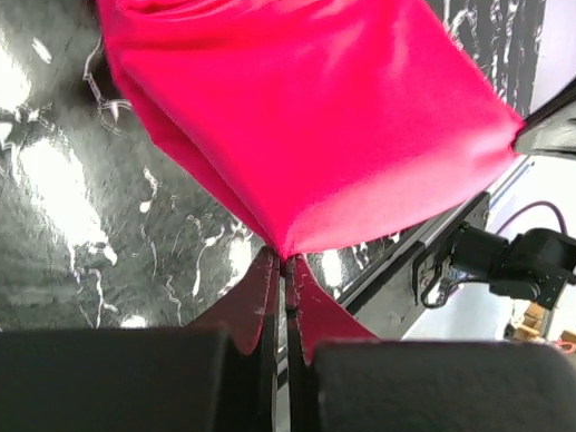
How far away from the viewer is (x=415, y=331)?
0.610m

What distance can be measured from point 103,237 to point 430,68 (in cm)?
20.7

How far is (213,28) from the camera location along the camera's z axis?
220 millimetres

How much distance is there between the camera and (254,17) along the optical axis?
0.231 m

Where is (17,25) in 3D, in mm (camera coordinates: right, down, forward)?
(-115, -81, 180)

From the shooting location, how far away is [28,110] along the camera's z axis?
19.3 centimetres

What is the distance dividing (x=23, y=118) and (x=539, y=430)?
22.0 cm

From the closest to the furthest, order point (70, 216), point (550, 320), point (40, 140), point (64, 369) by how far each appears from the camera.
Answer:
point (64, 369), point (40, 140), point (70, 216), point (550, 320)

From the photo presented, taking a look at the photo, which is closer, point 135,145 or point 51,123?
point 51,123

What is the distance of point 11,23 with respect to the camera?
0.178 meters

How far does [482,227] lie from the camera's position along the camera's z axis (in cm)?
65.9

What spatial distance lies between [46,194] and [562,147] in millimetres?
298

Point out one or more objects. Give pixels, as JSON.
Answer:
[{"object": "shirt", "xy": [299, 86]}]

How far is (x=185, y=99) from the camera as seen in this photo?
0.202 meters

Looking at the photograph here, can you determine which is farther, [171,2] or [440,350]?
[171,2]

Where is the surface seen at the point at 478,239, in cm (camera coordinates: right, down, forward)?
(24.7, 3.1, 56.2)

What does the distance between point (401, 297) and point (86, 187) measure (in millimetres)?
417

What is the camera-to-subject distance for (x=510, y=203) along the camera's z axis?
29.12 inches
